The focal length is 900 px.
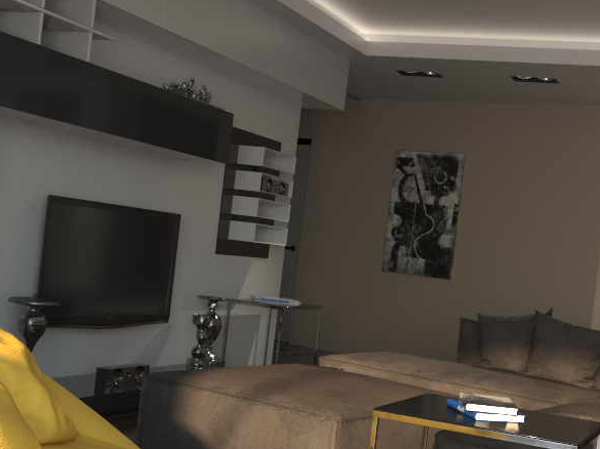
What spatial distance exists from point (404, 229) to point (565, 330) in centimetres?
372

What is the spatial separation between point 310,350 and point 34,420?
263 inches

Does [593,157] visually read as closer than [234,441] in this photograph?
No

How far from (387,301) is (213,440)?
505 cm

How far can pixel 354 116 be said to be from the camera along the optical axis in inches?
356

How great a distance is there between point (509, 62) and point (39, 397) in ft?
16.1

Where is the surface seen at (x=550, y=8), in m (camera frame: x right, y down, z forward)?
(1.58, -1.38, 5.64)

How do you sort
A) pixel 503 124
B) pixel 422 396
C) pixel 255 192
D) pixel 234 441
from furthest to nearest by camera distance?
1. pixel 503 124
2. pixel 255 192
3. pixel 234 441
4. pixel 422 396

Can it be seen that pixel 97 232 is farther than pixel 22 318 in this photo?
Yes

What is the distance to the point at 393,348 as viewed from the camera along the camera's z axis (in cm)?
851

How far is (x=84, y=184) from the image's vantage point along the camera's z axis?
5.38 metres

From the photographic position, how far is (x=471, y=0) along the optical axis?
5760mm

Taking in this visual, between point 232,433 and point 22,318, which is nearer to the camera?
point 232,433

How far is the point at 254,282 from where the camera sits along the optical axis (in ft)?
23.1

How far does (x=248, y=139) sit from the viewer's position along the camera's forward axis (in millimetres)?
6768

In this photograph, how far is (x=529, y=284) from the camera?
7.71 m

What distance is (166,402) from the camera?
3.89 metres

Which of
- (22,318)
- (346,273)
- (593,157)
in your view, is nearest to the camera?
(22,318)

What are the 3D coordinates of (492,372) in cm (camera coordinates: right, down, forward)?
(105, 82, 486)

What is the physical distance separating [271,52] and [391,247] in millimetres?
2921

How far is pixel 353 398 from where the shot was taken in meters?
3.66

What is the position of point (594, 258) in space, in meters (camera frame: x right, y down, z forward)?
(2.48, 0.28, 7.37)

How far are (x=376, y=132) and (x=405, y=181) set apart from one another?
62 centimetres
